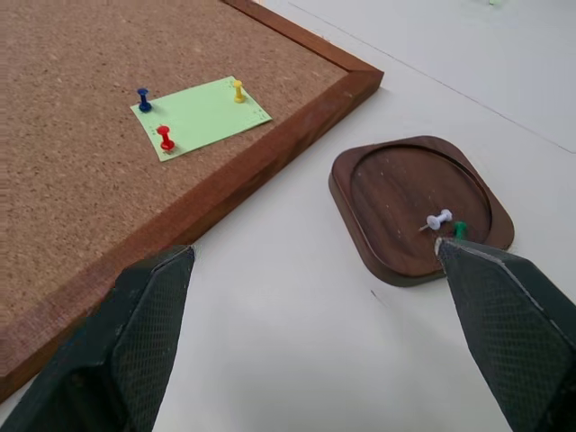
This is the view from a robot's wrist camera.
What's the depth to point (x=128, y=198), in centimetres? 18 cm from the camera.
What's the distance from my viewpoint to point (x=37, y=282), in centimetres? It's roughly 16 cm from the lens.
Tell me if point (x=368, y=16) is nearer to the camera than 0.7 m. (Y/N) Y
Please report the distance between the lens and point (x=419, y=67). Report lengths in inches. 11 in.
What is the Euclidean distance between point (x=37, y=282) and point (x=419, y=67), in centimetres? Around 30 cm.
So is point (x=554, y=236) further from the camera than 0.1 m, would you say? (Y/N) Y
